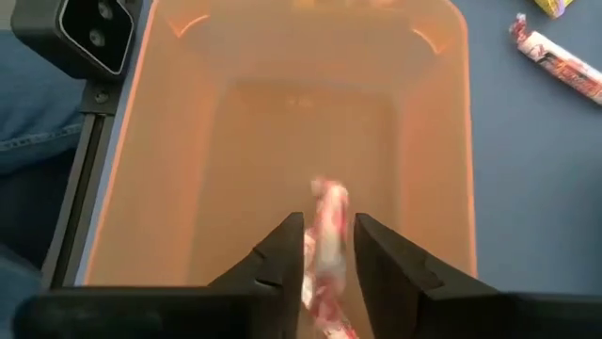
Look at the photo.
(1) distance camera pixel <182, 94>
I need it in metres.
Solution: The distance between the lens and pixel <182, 94> is 0.146 m.
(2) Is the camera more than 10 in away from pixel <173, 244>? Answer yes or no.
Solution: no
